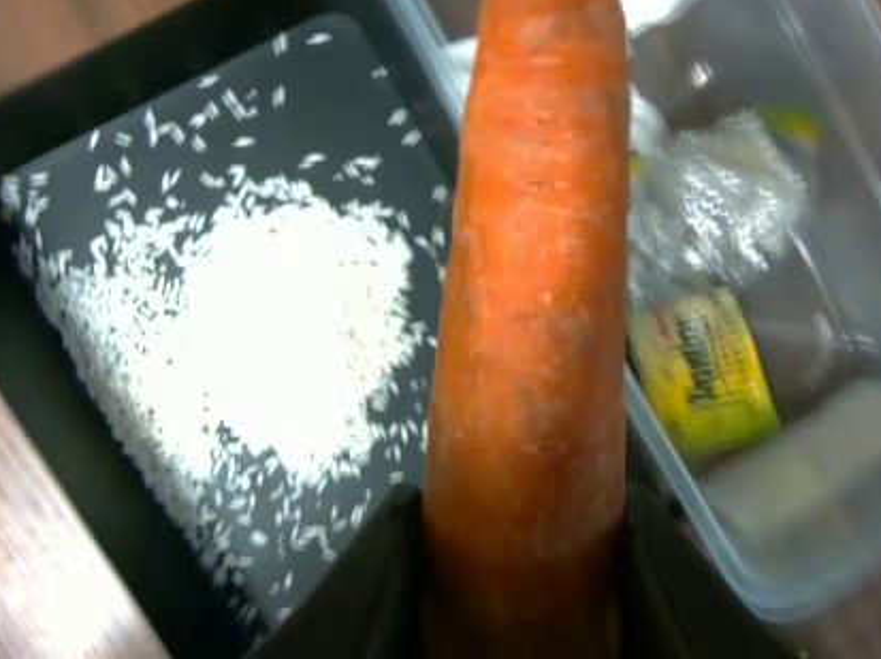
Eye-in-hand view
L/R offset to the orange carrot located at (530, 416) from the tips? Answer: right: 0.3 cm
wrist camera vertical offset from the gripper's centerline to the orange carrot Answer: up: 2.3 cm
